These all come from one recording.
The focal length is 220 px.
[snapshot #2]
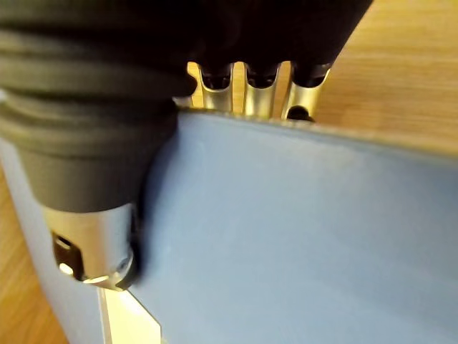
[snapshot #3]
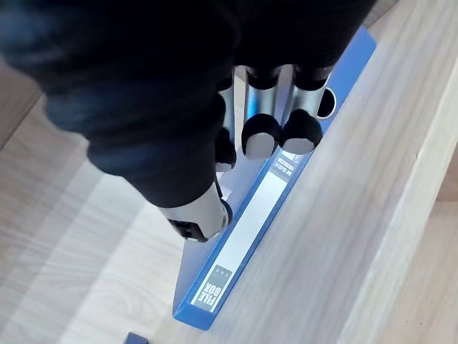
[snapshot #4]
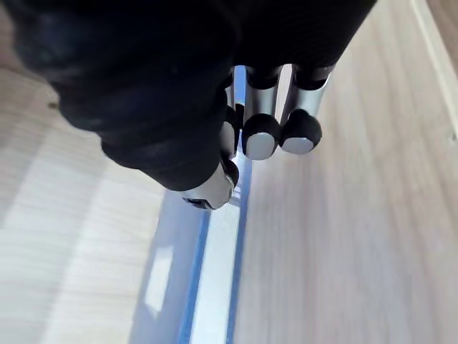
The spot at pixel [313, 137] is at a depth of 10.8cm.
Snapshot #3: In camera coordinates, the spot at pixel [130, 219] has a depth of 40.1cm.
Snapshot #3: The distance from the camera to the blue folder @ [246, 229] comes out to 25.0cm.
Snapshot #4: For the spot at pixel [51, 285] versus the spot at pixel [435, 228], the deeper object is the spot at pixel [51, 285].
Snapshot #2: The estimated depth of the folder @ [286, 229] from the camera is 6.4cm.
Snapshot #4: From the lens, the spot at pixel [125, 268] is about 32.2cm away.
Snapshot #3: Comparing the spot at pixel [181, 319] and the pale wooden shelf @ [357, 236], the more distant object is the spot at pixel [181, 319].
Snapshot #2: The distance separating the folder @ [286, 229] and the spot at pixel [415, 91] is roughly 10.7cm.
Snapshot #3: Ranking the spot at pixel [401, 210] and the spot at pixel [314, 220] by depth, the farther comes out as the spot at pixel [314, 220].
